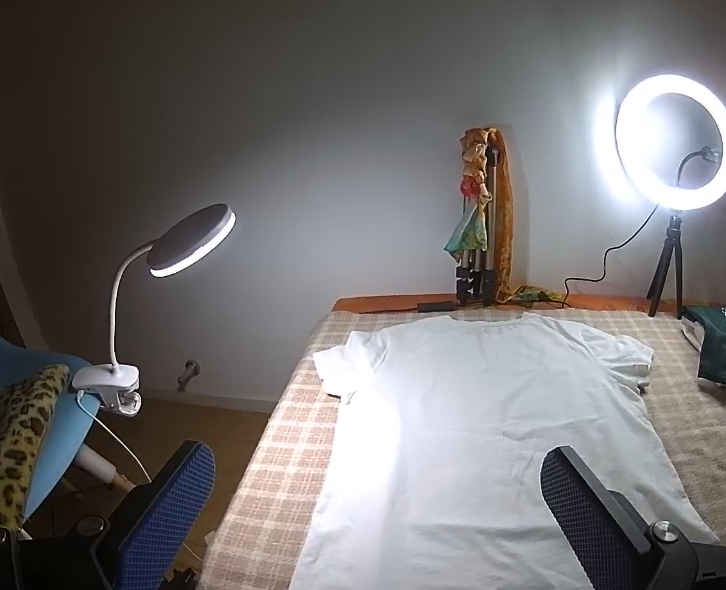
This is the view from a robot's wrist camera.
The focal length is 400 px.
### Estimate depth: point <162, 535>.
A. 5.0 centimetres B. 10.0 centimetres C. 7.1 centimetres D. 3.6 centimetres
C

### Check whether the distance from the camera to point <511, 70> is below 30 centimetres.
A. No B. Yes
A

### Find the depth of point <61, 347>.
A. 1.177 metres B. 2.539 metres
A

